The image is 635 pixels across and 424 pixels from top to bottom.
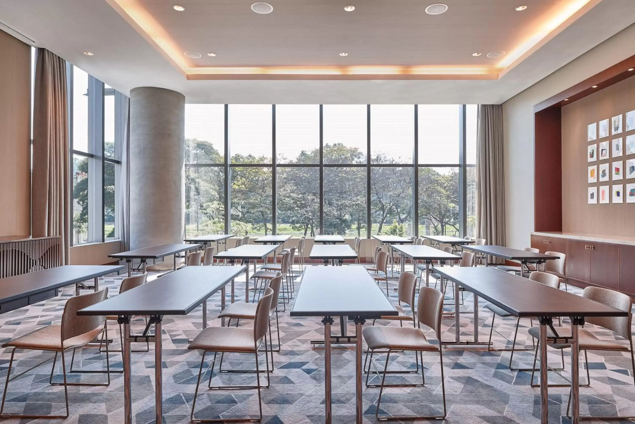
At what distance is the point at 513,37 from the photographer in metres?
6.25

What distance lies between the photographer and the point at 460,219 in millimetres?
10234

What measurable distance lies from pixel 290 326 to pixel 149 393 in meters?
1.97

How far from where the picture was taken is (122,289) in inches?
123

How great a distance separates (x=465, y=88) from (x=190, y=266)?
6964 mm

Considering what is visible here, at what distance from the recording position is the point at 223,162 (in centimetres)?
1024

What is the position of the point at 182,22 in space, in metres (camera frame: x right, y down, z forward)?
(-2.09, -2.92, 5.71)

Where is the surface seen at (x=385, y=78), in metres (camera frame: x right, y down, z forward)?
(1.38, -2.71, 7.52)

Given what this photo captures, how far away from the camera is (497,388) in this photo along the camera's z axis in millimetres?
2871

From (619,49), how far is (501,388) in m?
5.71

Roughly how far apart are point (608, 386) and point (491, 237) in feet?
22.9

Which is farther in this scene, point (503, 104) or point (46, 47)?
point (503, 104)

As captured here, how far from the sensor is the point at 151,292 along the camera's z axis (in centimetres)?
271

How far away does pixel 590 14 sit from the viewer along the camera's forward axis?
5.07 m

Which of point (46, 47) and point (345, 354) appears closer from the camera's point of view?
point (345, 354)

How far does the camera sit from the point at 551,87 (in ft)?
24.3

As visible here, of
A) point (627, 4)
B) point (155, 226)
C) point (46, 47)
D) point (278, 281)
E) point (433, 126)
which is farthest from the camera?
point (433, 126)

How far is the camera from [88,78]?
8.43m

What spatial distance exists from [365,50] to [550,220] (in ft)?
17.2

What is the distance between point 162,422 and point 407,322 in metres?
3.13

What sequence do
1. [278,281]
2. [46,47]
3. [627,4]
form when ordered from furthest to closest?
1. [46,47]
2. [627,4]
3. [278,281]

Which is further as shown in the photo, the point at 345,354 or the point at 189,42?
the point at 189,42

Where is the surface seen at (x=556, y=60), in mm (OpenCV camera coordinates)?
(4305, -2724, 6648)
